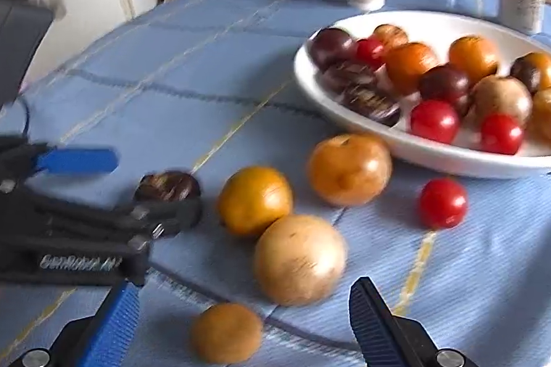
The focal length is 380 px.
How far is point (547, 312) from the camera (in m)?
0.12
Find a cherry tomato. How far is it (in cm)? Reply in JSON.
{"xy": [501, 135], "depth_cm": 18.9}
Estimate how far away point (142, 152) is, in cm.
29.3
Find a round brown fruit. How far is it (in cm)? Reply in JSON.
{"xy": [347, 168], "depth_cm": 18.9}
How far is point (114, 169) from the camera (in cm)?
28.1
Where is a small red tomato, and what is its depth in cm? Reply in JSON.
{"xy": [443, 204], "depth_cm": 17.7}
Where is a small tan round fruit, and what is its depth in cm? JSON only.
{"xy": [299, 257], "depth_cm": 15.9}
